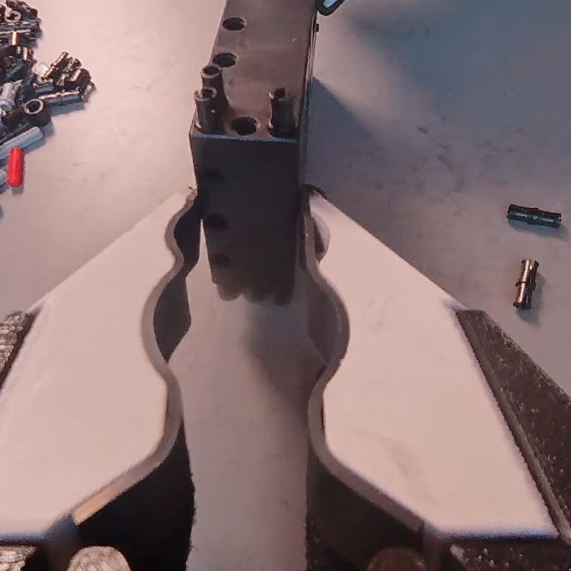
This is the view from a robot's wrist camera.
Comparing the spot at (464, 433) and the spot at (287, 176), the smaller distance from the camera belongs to the spot at (464, 433).
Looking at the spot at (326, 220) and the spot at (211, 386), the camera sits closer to the spot at (326, 220).
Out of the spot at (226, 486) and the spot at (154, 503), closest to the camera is the spot at (154, 503).
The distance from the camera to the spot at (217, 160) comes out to 0.127 m.
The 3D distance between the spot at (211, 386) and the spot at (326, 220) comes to 0.077 m.
